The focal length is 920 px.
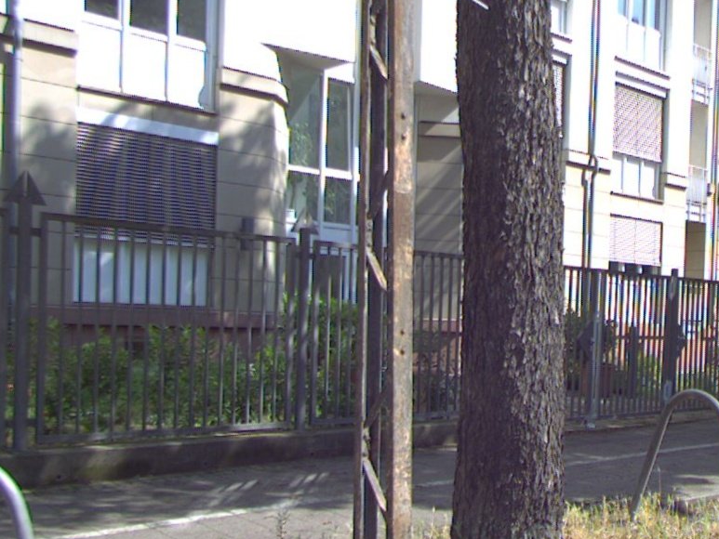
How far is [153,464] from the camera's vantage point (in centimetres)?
769

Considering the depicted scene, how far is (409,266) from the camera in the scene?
3848 millimetres

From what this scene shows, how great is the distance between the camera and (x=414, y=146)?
4.01m

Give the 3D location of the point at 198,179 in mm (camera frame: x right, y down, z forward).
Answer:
(-2414, -1302, 14751)

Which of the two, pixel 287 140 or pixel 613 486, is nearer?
pixel 613 486

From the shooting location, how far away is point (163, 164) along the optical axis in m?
14.3

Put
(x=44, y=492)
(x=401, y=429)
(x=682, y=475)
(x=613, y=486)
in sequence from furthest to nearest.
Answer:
(x=682, y=475), (x=613, y=486), (x=44, y=492), (x=401, y=429)

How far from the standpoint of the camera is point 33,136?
13.2 meters

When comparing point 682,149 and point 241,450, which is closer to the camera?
point 241,450

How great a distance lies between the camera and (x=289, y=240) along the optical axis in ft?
53.4

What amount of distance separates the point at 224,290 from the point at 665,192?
16385 millimetres

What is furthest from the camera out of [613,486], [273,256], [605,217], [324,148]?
[605,217]

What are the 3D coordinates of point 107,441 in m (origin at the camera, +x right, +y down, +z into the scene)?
(-2.15, 1.44, 8.25)

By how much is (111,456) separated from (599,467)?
422 centimetres

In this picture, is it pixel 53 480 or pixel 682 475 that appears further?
pixel 682 475

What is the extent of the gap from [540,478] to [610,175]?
558 inches

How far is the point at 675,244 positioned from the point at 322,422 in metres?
15.8

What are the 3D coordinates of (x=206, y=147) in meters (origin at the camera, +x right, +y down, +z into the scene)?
(-2.32, -1.79, 14.83)

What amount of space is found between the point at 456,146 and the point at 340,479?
1123 centimetres

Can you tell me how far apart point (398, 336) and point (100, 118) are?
35.7 ft

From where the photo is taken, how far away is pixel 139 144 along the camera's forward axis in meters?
14.2

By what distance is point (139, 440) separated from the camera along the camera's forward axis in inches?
306

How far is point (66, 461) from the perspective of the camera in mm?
7272
